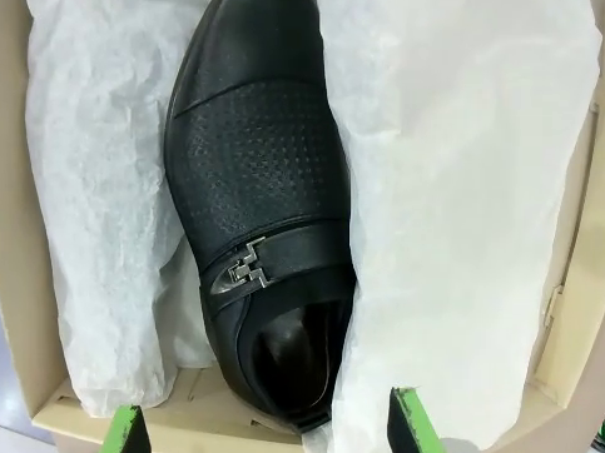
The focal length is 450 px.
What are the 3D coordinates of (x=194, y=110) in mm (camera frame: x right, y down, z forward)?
(-56, -62, 231)

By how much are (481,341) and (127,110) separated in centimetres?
25.9

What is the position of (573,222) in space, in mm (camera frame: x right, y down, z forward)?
(212, -7, 315)

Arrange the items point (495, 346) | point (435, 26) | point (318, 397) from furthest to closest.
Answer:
point (495, 346), point (318, 397), point (435, 26)

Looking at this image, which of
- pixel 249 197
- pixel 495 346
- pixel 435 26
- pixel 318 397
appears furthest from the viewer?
pixel 495 346

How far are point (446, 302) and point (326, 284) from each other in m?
0.07

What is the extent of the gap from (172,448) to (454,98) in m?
0.26

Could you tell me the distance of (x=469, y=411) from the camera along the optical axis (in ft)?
0.96

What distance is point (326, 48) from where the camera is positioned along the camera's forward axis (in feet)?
0.59

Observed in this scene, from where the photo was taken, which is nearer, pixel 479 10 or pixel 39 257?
pixel 479 10

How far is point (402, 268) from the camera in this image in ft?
0.71

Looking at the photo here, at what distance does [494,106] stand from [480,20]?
0.150 feet

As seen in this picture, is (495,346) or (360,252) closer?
(360,252)

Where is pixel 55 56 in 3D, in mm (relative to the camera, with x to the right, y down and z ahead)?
(-135, -97, 216)

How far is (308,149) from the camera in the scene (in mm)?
234

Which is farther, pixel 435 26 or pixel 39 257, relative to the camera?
pixel 39 257

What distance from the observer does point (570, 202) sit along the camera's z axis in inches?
12.18

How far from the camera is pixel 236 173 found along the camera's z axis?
231 millimetres

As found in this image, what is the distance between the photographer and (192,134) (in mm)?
233

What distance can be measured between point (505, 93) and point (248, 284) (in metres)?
0.17

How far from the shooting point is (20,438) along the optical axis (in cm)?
182.8

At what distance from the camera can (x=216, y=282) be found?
241 mm

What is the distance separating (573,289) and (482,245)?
0.14 meters
